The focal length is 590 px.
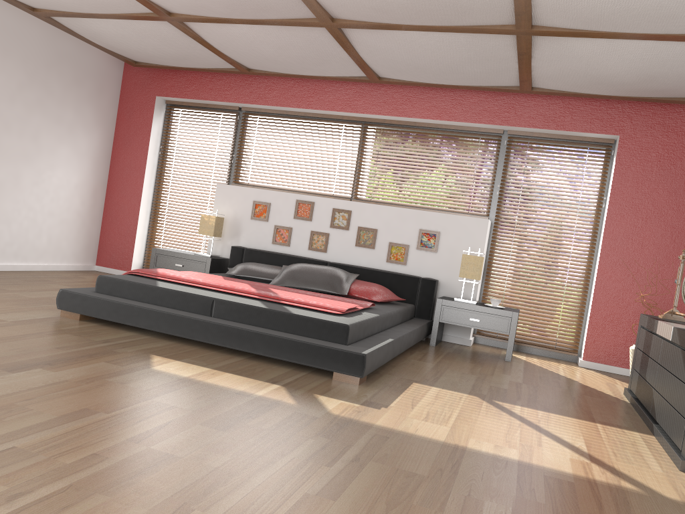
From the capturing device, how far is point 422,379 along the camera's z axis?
12.4 feet

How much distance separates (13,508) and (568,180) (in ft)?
17.1

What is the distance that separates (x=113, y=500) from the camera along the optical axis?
5.35ft

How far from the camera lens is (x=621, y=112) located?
530cm

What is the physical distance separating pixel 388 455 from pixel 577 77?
3.56m

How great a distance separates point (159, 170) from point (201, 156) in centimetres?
60

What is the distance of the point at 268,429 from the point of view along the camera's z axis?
2.40 m

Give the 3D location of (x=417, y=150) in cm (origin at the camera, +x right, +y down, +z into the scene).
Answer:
(77, -108, 603)

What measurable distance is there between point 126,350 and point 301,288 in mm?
2021

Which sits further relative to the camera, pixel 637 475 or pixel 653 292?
pixel 653 292

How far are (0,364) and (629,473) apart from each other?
285cm

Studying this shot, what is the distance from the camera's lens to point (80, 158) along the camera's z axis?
6515mm

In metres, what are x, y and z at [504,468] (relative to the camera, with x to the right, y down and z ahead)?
(0.65, 0.85, 2.38)

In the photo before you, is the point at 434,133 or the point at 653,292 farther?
the point at 434,133

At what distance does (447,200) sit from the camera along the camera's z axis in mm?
5992

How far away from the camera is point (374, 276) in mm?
5664

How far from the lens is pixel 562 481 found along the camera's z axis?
2325mm

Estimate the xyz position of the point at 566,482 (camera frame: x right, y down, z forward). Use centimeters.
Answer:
(88, 88, 232)

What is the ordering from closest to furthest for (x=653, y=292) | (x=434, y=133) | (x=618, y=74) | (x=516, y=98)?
1. (x=618, y=74)
2. (x=653, y=292)
3. (x=516, y=98)
4. (x=434, y=133)

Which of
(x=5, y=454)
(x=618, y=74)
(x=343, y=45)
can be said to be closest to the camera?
(x=5, y=454)

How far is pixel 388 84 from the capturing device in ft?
19.5

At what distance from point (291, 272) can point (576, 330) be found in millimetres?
2702

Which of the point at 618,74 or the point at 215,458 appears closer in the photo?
the point at 215,458
